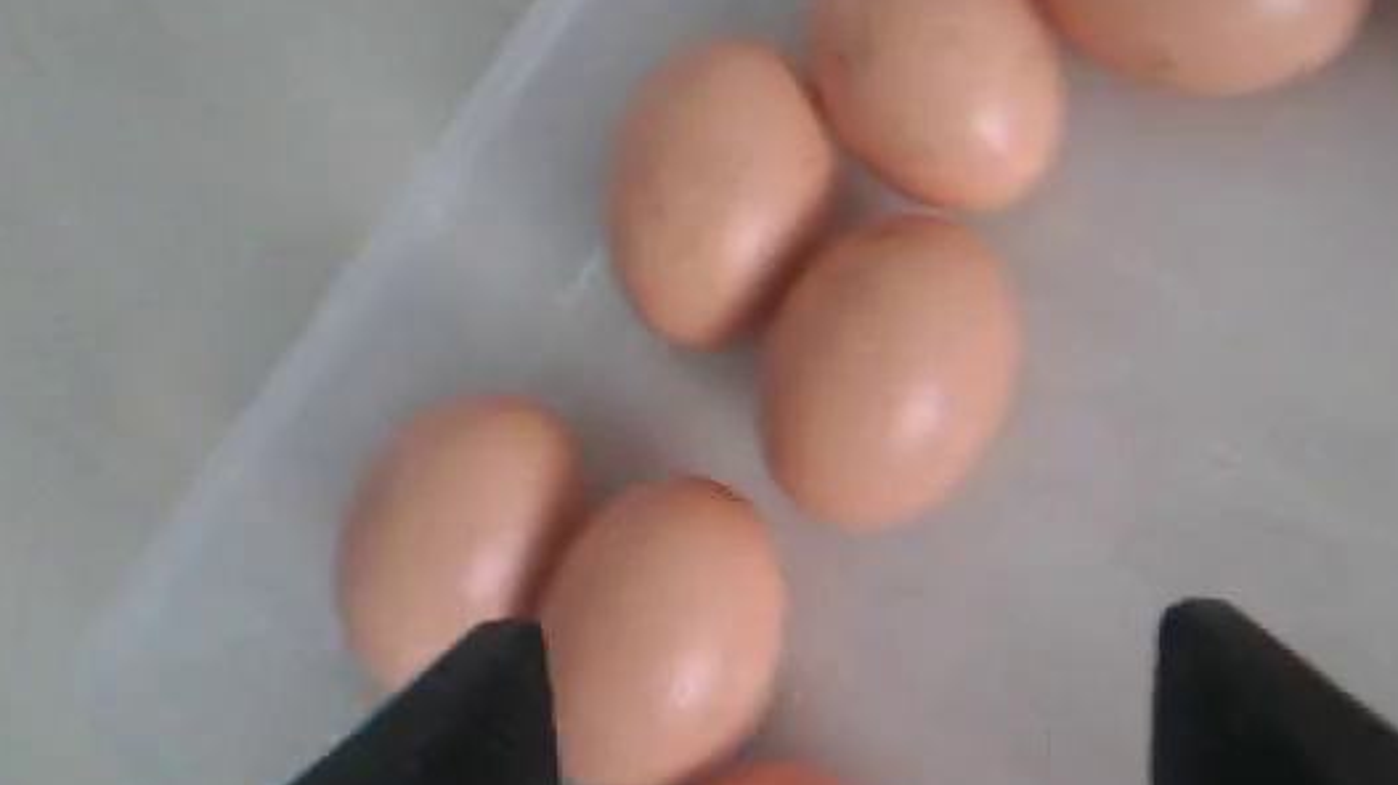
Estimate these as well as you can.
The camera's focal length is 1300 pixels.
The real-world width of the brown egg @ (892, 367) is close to 4.5 centimetres.
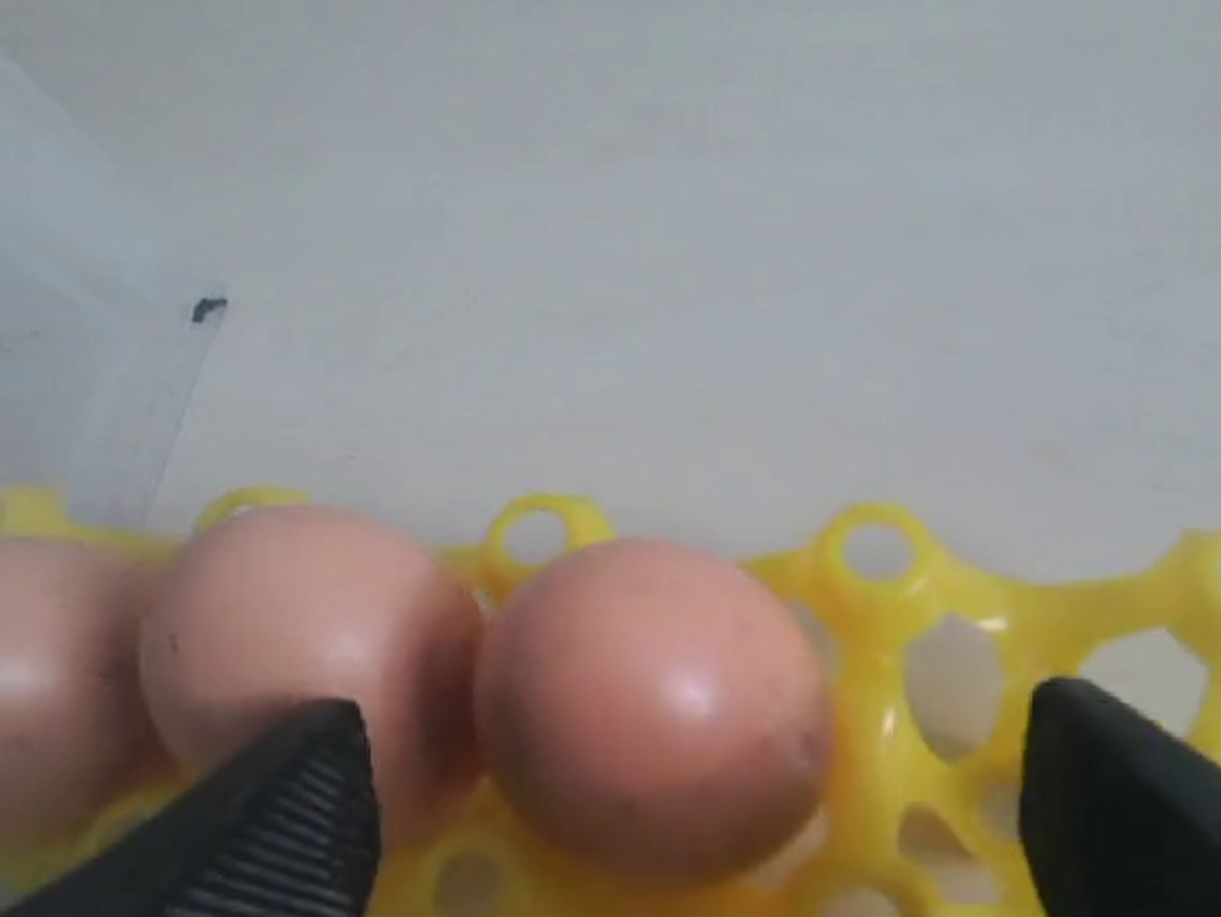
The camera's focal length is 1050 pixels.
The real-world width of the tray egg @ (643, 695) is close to 4.4 centimetres.
